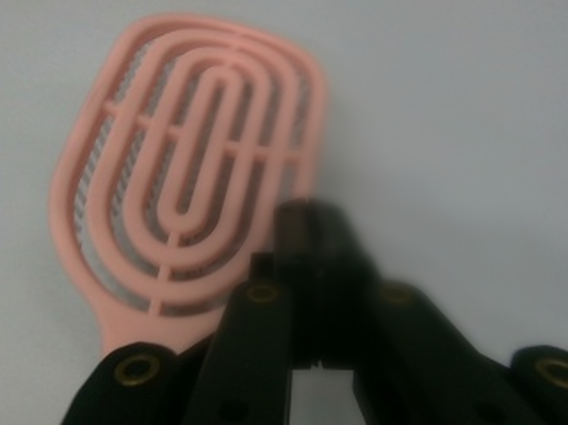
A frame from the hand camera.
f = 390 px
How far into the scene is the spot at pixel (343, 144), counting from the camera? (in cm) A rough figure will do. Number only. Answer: 16
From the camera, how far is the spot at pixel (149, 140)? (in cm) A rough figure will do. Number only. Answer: 11
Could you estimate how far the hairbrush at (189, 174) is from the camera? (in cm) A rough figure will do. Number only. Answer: 12
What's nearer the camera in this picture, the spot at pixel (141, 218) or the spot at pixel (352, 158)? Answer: spot at pixel (141, 218)
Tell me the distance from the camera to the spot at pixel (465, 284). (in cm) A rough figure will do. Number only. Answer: 15
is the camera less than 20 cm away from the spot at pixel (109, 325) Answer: yes
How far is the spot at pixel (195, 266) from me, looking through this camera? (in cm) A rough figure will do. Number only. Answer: 10
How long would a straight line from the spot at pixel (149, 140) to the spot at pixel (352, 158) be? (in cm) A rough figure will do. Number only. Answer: 8
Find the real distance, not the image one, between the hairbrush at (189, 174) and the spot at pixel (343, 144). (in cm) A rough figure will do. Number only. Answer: 7
